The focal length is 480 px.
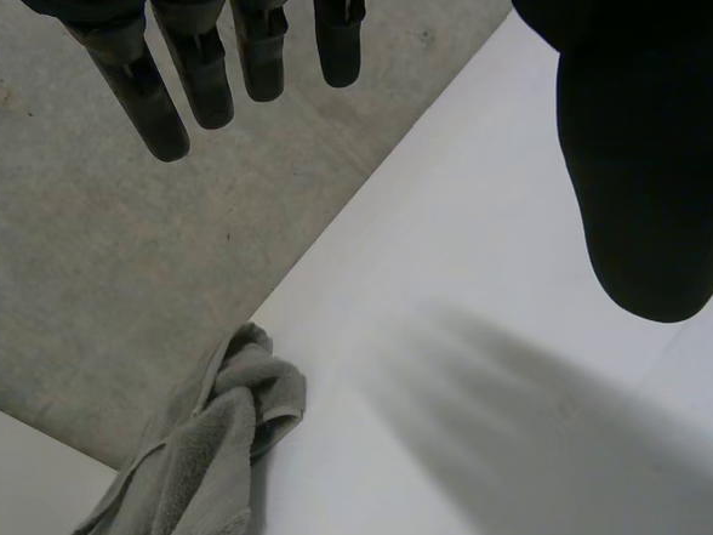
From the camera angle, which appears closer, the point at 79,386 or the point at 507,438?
the point at 507,438

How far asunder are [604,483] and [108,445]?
0.677 meters

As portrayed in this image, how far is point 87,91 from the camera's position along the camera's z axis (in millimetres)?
579

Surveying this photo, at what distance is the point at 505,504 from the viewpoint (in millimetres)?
223

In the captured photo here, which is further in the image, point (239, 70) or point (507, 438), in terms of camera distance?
point (239, 70)

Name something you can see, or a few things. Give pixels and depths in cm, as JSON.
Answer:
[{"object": "towel", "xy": [206, 456], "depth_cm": 36.6}]

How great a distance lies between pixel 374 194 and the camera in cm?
64.8

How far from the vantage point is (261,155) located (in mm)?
666

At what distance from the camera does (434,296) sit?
1.232 ft

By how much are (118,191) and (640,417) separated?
0.616 meters

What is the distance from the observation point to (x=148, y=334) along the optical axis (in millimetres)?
660

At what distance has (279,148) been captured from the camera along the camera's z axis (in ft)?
2.209

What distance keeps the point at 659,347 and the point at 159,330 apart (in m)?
0.612

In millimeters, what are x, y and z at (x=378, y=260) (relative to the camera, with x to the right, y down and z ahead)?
(23, -8, 497)

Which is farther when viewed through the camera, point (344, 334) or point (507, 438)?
point (344, 334)

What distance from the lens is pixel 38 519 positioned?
0.500m

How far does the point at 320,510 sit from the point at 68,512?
1.310 ft

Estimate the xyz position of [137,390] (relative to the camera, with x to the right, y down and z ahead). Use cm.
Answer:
(-31.0, 17.4, 67.0)
